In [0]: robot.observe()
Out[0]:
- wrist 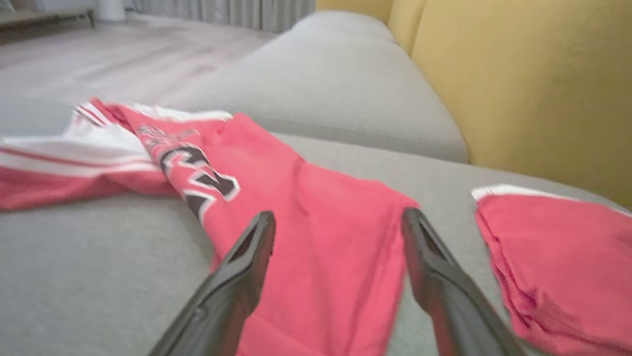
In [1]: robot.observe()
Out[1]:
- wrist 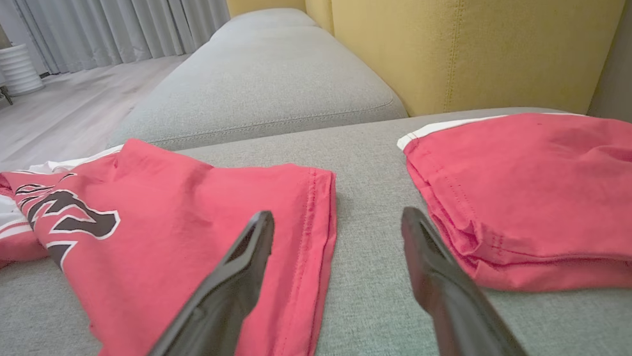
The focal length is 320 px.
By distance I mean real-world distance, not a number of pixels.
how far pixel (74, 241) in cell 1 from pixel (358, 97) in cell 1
Straight line: 19.4 inches.
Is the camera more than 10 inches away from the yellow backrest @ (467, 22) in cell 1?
yes
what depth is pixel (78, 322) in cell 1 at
I'd estimate 6.9 inches.
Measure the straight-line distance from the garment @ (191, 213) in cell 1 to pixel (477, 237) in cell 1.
Roughly 7.1 inches.
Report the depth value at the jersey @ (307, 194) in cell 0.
Around 10.4 inches.
